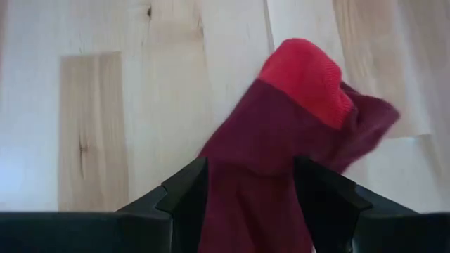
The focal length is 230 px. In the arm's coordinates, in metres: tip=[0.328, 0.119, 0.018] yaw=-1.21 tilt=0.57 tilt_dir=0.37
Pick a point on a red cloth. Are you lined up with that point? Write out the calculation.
Red cloth: at (300, 115)
Where the gripper would land: (247, 168)
Gap right in the picture ≈ 0.030 m
Gap up in the picture ≈ 0.029 m
Picture right, in the arm's axes = (cos(yaw), sin(yaw)) = (cos(-1.21), sin(-1.21)) = (0.353, -0.936)
Picture up, in the arm's axes = (-sin(yaw), cos(yaw)) = (0.936, 0.353)
Move = gap right * picture right + gap up * picture up = 0.030 * (0.353, -0.936) + 0.029 * (0.936, 0.353) = (0.038, -0.018) m
New position = tip + move = (0.328, 0.119) + (0.038, -0.018) = (0.366, 0.101) m
Distance to move = sqrt(0.038^2 + (-0.018)^2) = 0.042 m
Lined up (within 0.02 m)? 0.042 >= 0.02, so no
